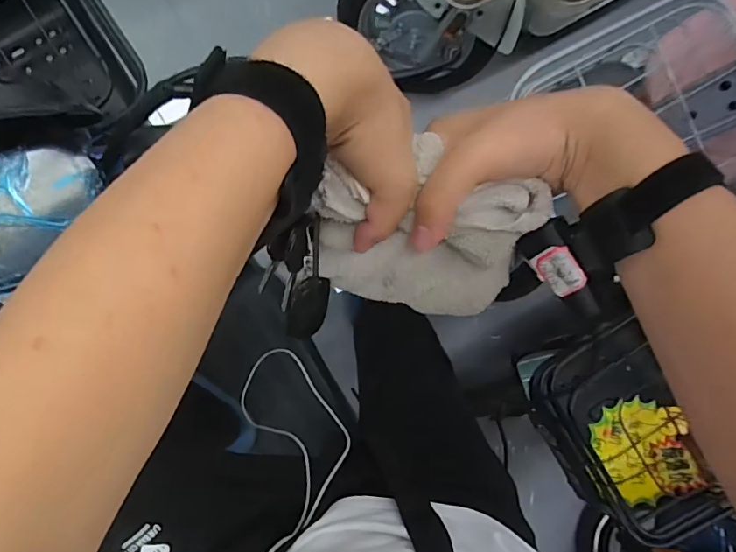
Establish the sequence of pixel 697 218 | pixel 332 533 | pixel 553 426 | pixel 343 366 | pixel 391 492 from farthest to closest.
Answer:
pixel 343 366 → pixel 553 426 → pixel 391 492 → pixel 332 533 → pixel 697 218

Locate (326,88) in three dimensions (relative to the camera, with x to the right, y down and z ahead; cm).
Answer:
(-1.9, -7.8, 21.7)

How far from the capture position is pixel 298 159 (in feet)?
0.716

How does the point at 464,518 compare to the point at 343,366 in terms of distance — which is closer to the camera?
the point at 464,518

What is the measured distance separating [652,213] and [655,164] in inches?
0.97

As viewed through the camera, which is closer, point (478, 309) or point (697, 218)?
point (697, 218)

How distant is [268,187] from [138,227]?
2.30 inches

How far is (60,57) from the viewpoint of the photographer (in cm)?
77.5

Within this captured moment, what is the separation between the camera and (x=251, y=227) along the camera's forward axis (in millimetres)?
207

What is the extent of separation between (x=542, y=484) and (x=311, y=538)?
4.041 ft

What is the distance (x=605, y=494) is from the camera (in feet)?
2.209

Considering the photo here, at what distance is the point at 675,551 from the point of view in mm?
1047

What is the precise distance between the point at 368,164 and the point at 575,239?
0.142 metres

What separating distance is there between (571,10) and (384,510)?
114.6cm

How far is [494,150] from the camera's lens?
0.988 feet

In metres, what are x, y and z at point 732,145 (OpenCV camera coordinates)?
(0.492, -0.171, 0.757)

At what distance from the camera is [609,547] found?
4.061ft

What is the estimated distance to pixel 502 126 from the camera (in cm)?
30.8

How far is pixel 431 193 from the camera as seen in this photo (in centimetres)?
30.6

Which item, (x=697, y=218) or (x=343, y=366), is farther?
(x=343, y=366)

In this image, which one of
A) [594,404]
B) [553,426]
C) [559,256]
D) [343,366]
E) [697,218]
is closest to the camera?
[697,218]

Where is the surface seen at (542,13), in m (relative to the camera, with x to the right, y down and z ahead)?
(0.376, -0.573, 1.220)

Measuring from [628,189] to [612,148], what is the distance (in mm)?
24
